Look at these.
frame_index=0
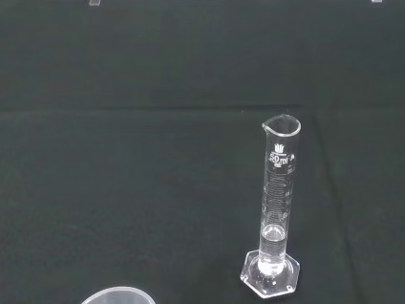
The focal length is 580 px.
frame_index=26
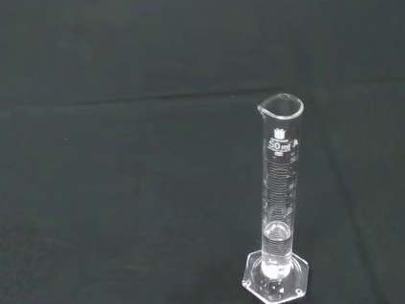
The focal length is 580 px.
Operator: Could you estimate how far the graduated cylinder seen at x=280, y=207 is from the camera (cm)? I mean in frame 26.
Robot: 45.8 cm
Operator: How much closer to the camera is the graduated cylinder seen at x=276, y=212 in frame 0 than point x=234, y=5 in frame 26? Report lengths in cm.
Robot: 37.8 cm
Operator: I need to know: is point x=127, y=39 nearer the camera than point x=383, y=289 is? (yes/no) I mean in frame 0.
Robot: No
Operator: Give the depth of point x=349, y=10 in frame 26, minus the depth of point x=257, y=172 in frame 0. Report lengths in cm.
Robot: 16.4 cm
